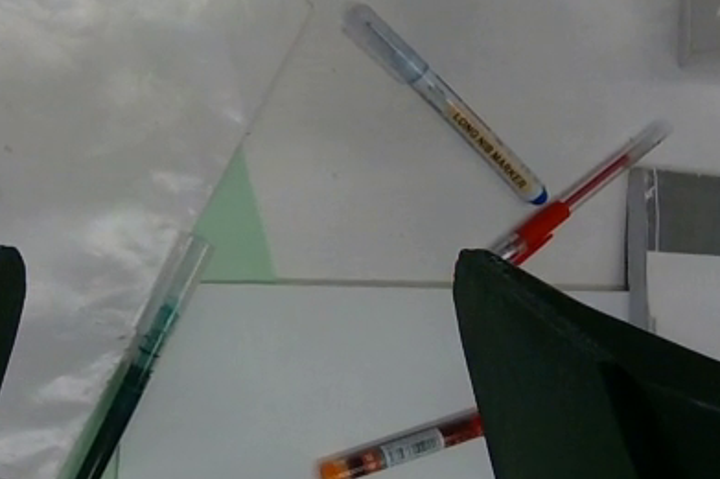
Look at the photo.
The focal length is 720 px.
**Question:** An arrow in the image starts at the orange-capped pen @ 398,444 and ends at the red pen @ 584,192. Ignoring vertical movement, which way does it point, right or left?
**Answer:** right

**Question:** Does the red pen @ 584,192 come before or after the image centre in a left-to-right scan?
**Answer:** after

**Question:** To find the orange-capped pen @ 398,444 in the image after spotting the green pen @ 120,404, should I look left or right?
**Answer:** right

